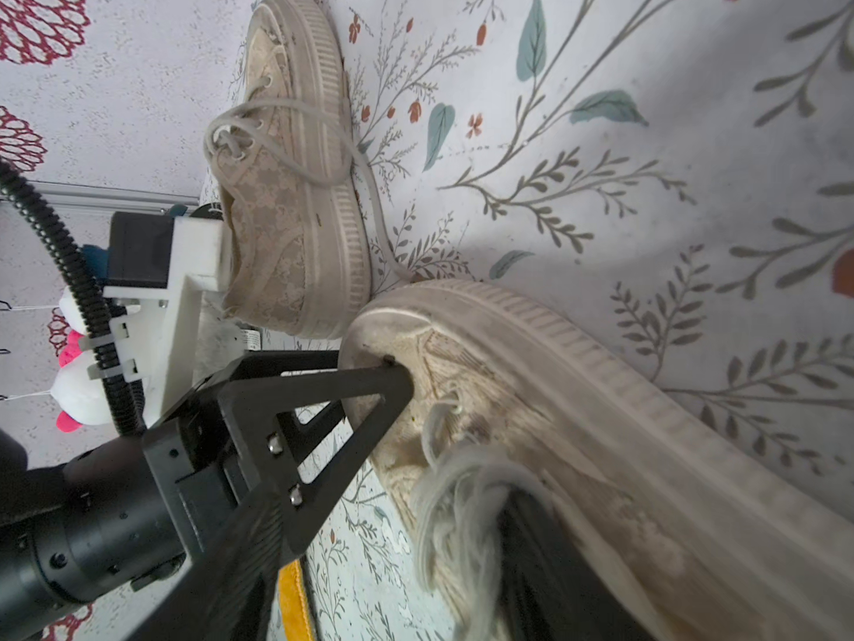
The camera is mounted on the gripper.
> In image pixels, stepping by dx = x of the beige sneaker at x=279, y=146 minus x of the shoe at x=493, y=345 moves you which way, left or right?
Left
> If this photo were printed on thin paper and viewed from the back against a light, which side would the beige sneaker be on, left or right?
Right
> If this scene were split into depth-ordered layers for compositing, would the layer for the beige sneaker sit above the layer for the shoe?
No
